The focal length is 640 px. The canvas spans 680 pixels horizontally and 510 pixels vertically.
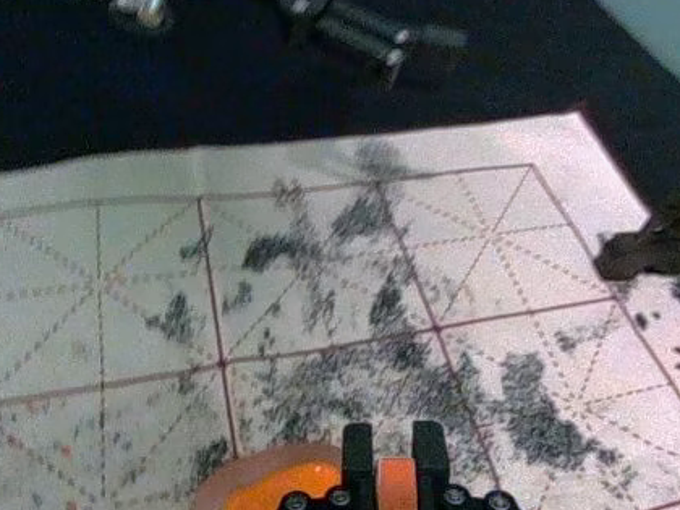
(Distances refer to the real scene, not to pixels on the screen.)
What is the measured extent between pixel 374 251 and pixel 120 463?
15.1 cm

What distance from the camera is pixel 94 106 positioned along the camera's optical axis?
0.374 metres

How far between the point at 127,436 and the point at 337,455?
0.275ft

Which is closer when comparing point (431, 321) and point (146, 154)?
point (431, 321)

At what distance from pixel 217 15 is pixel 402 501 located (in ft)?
1.270

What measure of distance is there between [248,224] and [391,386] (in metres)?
0.112

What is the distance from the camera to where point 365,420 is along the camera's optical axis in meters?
0.266

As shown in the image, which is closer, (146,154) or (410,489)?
(410,489)

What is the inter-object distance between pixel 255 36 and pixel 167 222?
0.176 m

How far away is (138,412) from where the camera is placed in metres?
0.260

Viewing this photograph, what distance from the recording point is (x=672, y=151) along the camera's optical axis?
1.297 feet

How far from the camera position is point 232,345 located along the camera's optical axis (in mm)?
281

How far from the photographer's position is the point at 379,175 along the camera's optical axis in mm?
360

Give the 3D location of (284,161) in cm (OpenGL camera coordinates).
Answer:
(-3.1, 5.3, -36.1)

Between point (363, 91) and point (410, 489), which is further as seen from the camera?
point (363, 91)

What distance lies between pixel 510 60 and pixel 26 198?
0.325 metres

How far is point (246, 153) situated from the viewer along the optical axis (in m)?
0.361

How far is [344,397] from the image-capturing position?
0.272 m

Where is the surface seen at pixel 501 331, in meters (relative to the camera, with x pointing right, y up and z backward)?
(0.076, -0.036, -0.299)

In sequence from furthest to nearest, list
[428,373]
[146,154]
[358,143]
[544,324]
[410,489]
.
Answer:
[358,143] > [146,154] > [544,324] > [428,373] > [410,489]

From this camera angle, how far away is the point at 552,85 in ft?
1.416

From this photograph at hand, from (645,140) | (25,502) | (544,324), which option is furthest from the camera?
(645,140)

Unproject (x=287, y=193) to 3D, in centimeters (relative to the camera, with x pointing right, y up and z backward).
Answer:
(-2.8, 3.3, -34.5)
